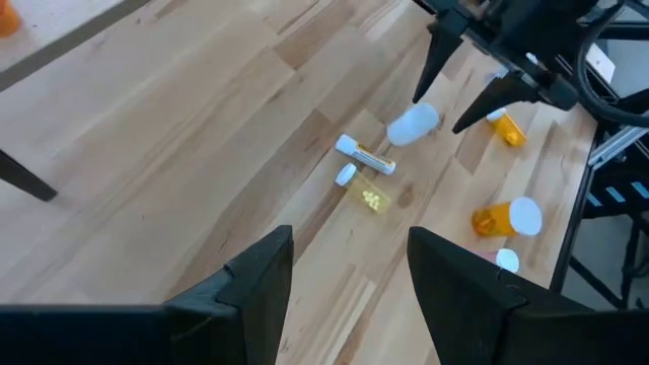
If the robot shifts sideways to the camera's left, does it go away from or toward the white cap at column 525, row 217? Answer: away from
After rotating the image 360 degrees, is the white bottle at column 418, row 122 on the right or left of the white cap at column 525, row 217? Answer: left
